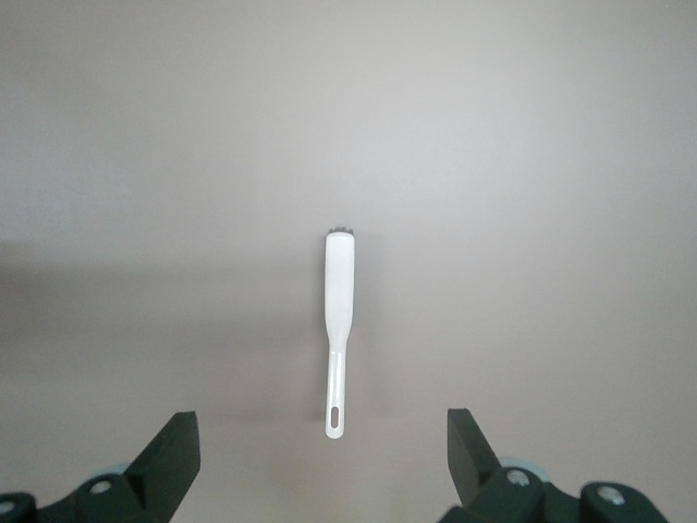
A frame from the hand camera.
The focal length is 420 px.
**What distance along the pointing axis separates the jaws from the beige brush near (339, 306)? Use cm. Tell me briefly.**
41 centimeters in the pointing direction.

